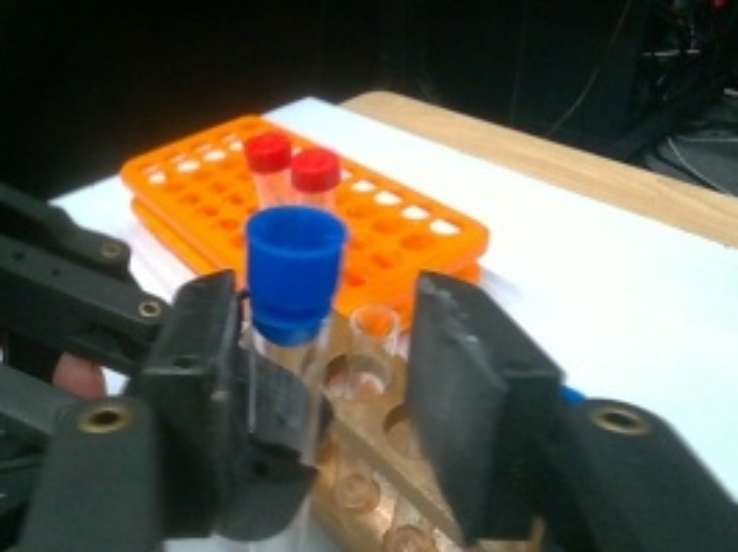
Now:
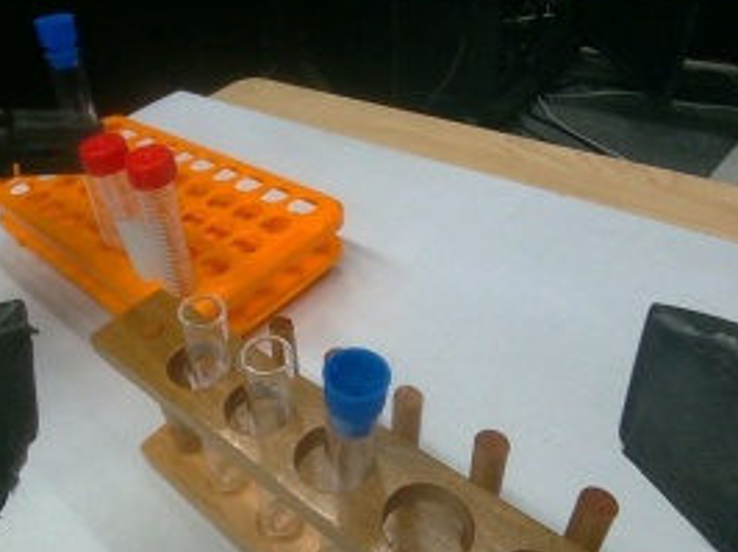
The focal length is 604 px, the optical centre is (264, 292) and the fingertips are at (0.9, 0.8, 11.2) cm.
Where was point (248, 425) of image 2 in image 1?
[407, 446]
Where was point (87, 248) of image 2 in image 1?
[219, 243]
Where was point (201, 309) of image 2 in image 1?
[369, 320]
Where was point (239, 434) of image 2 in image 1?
[394, 450]
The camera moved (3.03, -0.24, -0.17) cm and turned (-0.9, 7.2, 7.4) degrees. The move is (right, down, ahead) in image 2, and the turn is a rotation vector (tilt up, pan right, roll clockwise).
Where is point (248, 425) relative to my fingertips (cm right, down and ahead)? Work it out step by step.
Same point in image 1: (407, 446)
Lens distortion: small
Without the rotation = (407, 446) rotated by (0.9, -7.2, -7.4) degrees = (346, 418)
Parallax in x = 346 - 248 = 98 px
Pixels from centre = 346 - 264 = 82 px
Depth = (focal length * move right - pixels from centre * move ahead) / parallax = (604 * 3.03 - 82 * (-0.17)) / 98 = (1830.12 - (-13.94)) / 98 = 1844.06 / 98 = 18.8 cm
Right of the camera = (x - centre x) * depth / focal length = (248 - 264) * 18.8 / 604 = -0.5 cm
Down from the camera = (y - centre y) * depth / focal length = (425 - 292) * 18.8 / 604 = 4.1 cm
Offset = (right, down, depth) - fingertips = (-0.5, 4.1, 18.8) - (0.9, 0.8, 11.2) = (-1.4, 3.3, 7.6) cm
Between the fingers? no
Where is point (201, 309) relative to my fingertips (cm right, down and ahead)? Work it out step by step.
Same point in image 1: (369, 320)
Lens distortion: small
Without the rotation = (369, 320) rotated by (0.9, -7.2, -7.4) degrees = (294, 301)
Parallax in x = 294 - 201 = 93 px
Pixels from centre = 294 - 264 = 30 px
Depth = (focal length * move right - pixels from centre * move ahead) / parallax = (604 * 3.03 - 30 * (-0.17)) / 93 = (1830.12 - (-5.1)) / 93 = 1835.22 / 93 = 19.7 cm
Right of the camera = (x - centre x) * depth / focal length = (201 - 264) * 19.7 / 604 = -2.1 cm
Down from the camera = (y - centre y) * depth / focal length = (309 - 292) * 19.7 / 604 = 0.6 cm
Offset = (right, down, depth) - fingertips = (-2.1, 0.6, 19.7) - (0.9, 0.8, 11.2) = (-3.0, -0.2, 8.5) cm
Between the fingers? no
